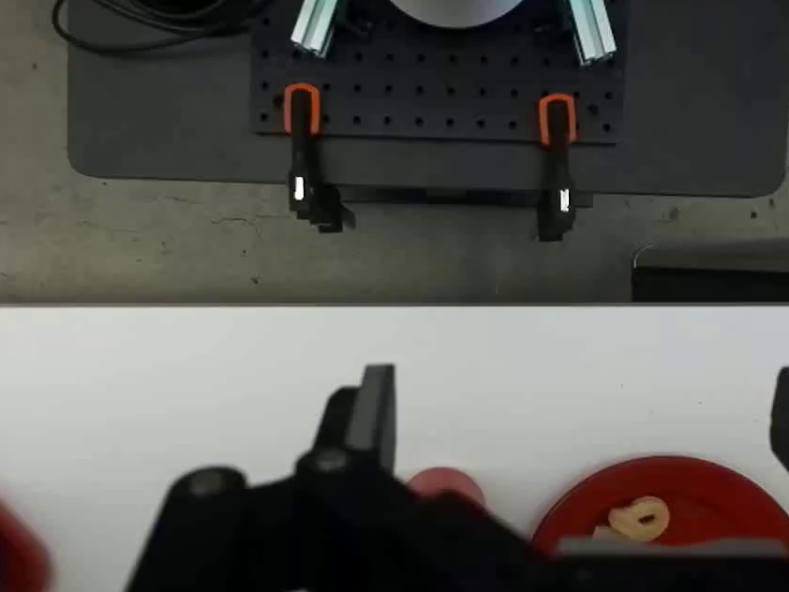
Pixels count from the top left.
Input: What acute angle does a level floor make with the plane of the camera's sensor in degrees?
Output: Around 8 degrees.
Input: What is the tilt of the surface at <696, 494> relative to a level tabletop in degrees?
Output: Around 19 degrees.
